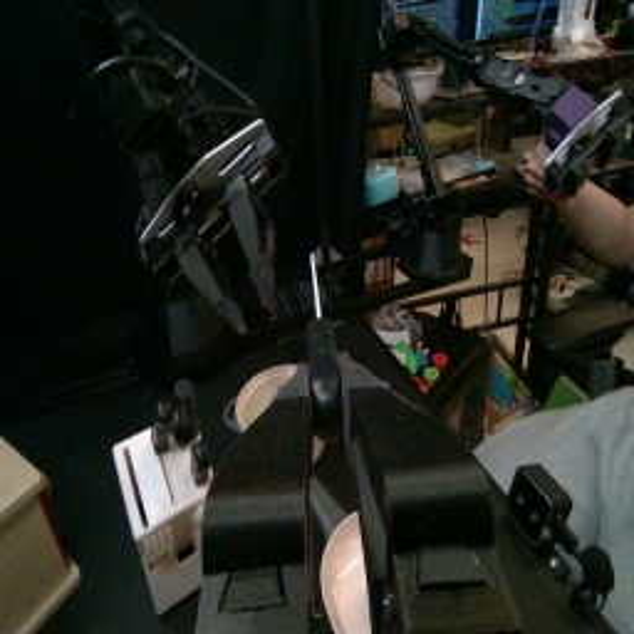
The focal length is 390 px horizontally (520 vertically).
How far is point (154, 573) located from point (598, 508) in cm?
68.2

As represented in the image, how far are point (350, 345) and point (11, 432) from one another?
535 millimetres

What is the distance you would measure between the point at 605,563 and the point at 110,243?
0.89 m

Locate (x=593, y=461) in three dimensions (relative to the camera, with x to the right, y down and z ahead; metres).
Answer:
(0.484, 0.187, 0.676)

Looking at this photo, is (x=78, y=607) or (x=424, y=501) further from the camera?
(x=78, y=607)

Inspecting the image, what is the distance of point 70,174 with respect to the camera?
29.60 inches

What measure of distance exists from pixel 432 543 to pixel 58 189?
2.929 ft

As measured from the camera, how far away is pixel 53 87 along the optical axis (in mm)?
702

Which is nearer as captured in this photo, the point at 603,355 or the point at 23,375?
the point at 23,375

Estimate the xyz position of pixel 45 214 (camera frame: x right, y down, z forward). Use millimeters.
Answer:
(-538, -158, 759)

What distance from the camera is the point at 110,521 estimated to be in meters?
0.45

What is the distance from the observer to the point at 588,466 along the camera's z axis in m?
0.67

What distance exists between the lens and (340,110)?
1.00 meters

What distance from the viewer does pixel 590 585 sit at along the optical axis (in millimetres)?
346

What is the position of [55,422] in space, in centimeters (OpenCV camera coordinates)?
(-39.8, 11.6, 58.3)

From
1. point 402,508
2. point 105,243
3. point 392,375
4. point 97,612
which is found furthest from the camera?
point 105,243

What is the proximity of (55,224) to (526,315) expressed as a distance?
214.6 centimetres

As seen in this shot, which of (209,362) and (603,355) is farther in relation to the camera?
(603,355)

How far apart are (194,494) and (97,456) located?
27.8 cm

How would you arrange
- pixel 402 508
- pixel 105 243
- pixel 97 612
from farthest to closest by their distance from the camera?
pixel 105 243 → pixel 97 612 → pixel 402 508

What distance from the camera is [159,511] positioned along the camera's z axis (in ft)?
1.04

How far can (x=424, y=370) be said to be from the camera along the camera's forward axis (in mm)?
1021

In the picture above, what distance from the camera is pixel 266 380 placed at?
0.55 meters
